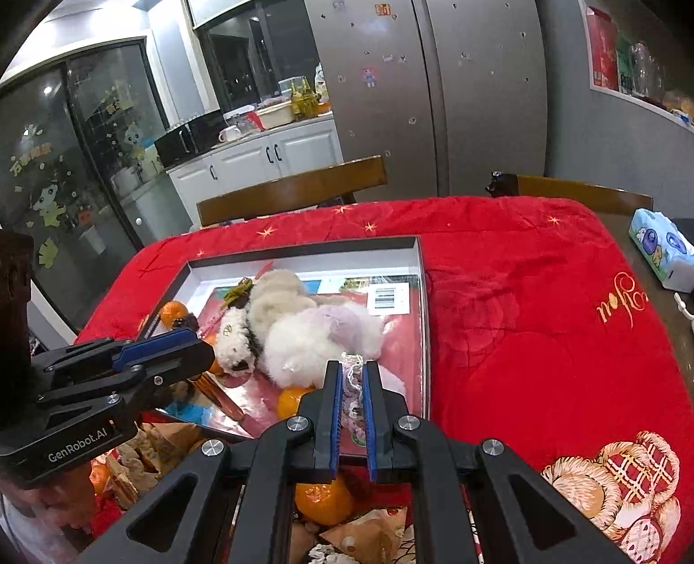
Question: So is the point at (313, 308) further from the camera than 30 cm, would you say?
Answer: No.

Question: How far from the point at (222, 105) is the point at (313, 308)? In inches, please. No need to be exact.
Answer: 88 in.

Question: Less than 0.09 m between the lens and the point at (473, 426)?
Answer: No.

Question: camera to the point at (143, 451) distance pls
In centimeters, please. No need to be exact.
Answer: 13 cm.

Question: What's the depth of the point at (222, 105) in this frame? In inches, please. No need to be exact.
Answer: 65 in.

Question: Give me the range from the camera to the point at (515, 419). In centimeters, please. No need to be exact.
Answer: 15 cm.

